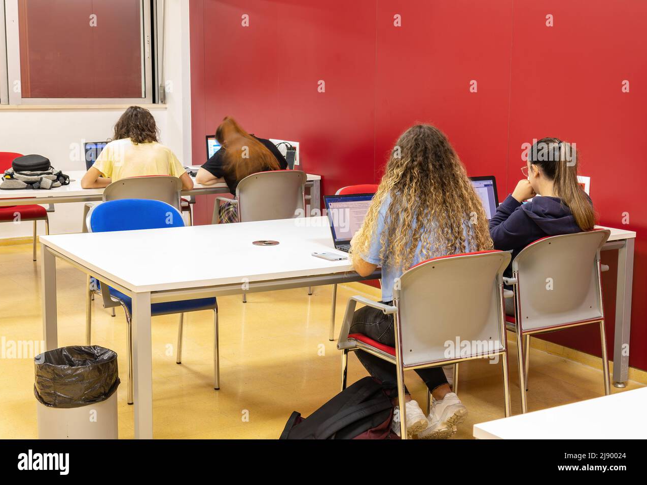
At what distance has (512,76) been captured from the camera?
4.17m

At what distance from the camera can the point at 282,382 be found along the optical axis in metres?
3.60

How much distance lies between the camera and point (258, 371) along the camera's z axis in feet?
12.3

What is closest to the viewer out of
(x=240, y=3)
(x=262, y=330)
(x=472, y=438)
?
(x=472, y=438)

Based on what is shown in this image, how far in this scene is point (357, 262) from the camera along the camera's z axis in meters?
2.76

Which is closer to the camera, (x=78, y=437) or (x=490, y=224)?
(x=78, y=437)

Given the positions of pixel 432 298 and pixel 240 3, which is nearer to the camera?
pixel 432 298

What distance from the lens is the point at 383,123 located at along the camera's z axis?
515 centimetres

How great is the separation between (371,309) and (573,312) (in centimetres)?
95

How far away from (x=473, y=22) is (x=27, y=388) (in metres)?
3.15

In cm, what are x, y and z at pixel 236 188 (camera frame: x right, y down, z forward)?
(-59, -36, 501)

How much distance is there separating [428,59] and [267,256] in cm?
233

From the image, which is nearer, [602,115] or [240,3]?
[602,115]

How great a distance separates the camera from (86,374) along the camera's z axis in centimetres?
250

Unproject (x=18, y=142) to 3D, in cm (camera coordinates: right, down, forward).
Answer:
(-280, -92, 680)

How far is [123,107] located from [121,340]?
12.7 feet

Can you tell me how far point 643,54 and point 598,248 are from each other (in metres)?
1.04

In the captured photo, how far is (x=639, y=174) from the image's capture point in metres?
3.59

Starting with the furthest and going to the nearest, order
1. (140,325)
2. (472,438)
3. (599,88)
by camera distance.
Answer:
(599,88)
(472,438)
(140,325)

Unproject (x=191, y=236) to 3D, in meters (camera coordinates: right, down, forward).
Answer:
(-0.59, -0.03, 3.33)

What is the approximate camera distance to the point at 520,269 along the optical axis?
3013mm

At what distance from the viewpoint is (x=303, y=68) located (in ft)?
19.2

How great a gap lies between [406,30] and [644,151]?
6.27 feet
